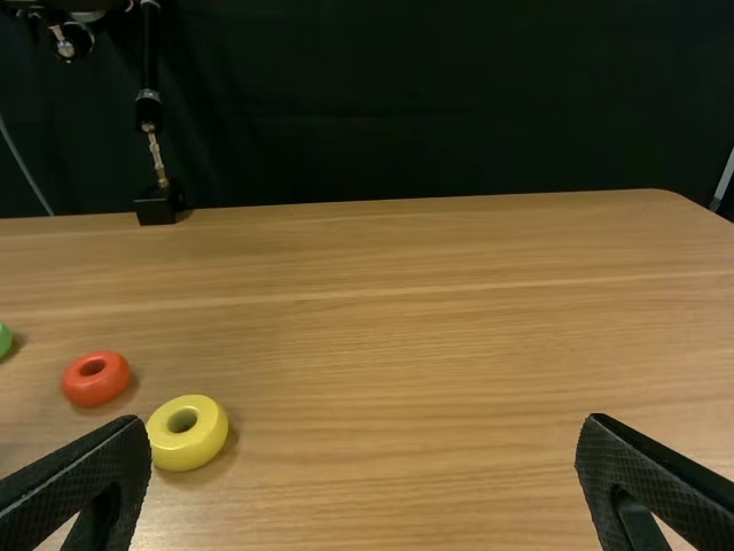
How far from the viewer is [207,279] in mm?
452

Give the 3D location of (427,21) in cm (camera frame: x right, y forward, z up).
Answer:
(9.4, 61.5, 35.7)

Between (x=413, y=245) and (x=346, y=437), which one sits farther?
(x=413, y=245)

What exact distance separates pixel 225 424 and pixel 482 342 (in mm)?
201

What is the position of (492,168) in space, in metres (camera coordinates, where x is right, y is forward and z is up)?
(0.216, 0.723, 0.178)

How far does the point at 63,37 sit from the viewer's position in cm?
45.6

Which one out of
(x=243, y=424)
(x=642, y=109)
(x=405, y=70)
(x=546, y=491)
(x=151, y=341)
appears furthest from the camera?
(x=642, y=109)

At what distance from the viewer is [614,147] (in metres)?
0.72

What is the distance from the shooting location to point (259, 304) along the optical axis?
410 mm

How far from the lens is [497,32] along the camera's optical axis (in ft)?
2.06

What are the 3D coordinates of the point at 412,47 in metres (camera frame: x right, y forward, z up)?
(0.075, 0.631, 0.328)

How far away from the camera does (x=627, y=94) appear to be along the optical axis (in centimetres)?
67.7

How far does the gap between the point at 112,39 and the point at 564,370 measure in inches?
26.53

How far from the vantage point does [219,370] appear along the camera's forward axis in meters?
0.34

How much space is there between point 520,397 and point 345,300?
17.5cm

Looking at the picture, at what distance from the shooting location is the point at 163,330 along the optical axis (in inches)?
15.01

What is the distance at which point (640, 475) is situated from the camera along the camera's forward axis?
72 mm

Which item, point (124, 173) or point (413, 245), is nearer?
point (413, 245)

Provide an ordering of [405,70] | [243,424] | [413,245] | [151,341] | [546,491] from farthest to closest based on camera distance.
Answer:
1. [405,70]
2. [413,245]
3. [151,341]
4. [243,424]
5. [546,491]

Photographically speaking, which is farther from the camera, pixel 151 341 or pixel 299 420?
pixel 151 341

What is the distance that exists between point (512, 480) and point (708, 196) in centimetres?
77.7

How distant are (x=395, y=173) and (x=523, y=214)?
0.760 ft

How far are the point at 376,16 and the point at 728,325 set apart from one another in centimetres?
54.8
